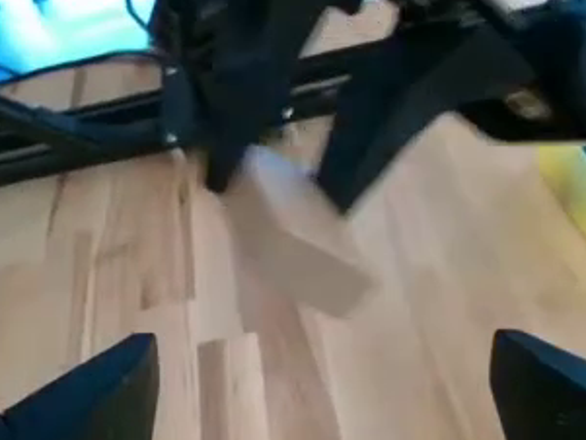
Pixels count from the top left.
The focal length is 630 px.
In this image, is the spot at pixel (522, 217) over 21 cm away from the camera?
Yes
bar visible?
Yes
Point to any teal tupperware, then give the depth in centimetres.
Not in this picture
